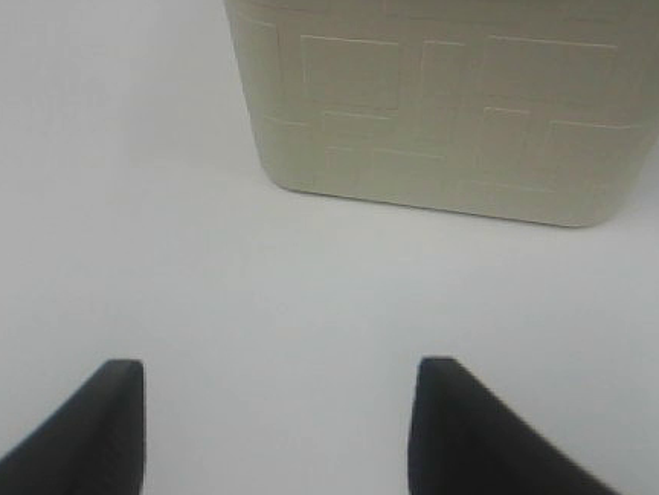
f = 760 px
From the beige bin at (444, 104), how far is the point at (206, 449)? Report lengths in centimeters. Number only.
20.7
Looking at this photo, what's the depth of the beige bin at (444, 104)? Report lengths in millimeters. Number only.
384
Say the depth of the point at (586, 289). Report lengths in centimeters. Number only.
43.1
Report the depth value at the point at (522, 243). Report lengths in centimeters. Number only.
45.2
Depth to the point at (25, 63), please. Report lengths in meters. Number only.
0.568
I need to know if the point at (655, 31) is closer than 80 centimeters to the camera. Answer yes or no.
Yes
